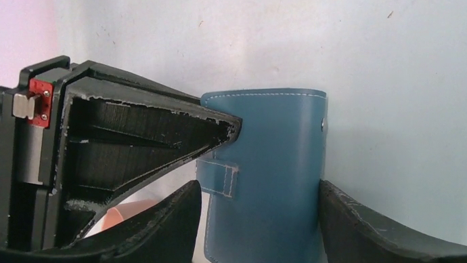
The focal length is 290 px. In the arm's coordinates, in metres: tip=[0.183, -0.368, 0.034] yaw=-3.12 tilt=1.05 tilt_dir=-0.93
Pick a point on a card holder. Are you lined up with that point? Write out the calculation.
Card holder: at (273, 191)
Spot straight below the gripper: (263, 185)
Gap right in the picture ≈ 0.006 m
Gap up in the picture ≈ -0.002 m
Picture right, in the arm's axes = (cos(yaw), sin(yaw)) = (cos(-3.12), sin(-3.12)) = (-1.000, -0.022)
Picture up, in the arm's axes = (-sin(yaw), cos(yaw)) = (0.022, -1.000)
Move = gap right × picture right + gap up × picture up = 0.006 × (-1.000, -0.022) + (-0.002) × (0.022, -1.000) = (-0.006, 0.002) m
Goal = tip + move = (0.183, -0.368) + (-0.006, 0.002) = (0.177, -0.366) m
Distance to move = √((-0.006)² + 0.002²) = 0.006 m
Lined up (within 0.02 m)? 0.006 < 0.02, so yes
